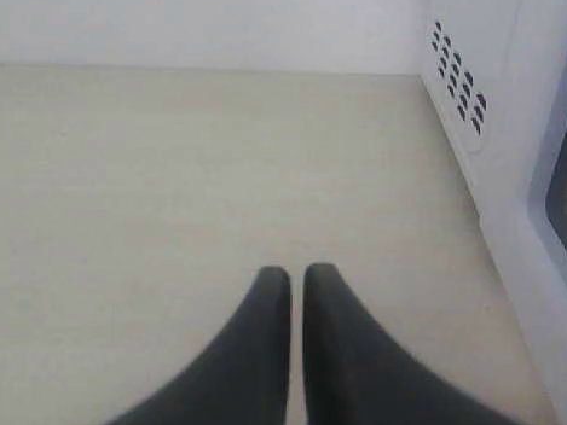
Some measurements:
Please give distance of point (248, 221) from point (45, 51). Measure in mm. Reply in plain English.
Going straight from point (248, 221) to point (45, 51) covers 343 mm.

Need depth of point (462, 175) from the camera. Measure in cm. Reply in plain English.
Looking through the camera, point (462, 175) is about 48.6 cm away.

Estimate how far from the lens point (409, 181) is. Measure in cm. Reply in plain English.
Point (409, 181) appears at a camera distance of 47.9 cm.

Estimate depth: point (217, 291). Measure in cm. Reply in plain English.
Relative to the camera, point (217, 291) sits at a depth of 37.8 cm.

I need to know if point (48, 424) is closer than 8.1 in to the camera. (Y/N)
N

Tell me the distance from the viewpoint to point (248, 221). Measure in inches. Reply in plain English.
From the lens, point (248, 221) is about 17.2 in away.

